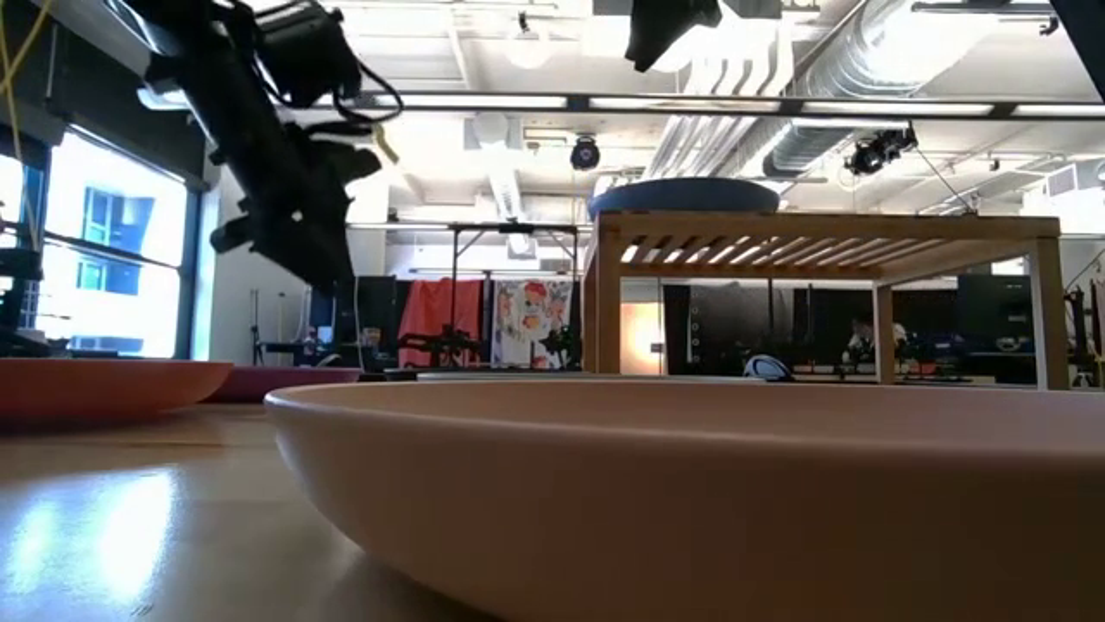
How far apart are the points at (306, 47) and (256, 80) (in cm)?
4.8
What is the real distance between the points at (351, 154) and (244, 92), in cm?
10.3
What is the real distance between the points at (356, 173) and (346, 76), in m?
0.112
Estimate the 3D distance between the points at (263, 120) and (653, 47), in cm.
35.1
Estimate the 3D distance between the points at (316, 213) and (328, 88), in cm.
11.7
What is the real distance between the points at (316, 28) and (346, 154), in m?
0.124
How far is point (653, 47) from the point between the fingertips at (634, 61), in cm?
2.4
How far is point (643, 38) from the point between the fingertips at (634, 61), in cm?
2.6
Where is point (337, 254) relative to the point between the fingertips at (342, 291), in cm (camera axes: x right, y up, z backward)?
0.4, 3.0, 2.3
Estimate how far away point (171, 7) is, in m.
0.414
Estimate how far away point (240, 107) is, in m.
0.437
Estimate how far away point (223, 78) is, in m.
0.431
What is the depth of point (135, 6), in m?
0.411
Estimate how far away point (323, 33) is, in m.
0.460
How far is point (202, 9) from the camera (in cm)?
42.1
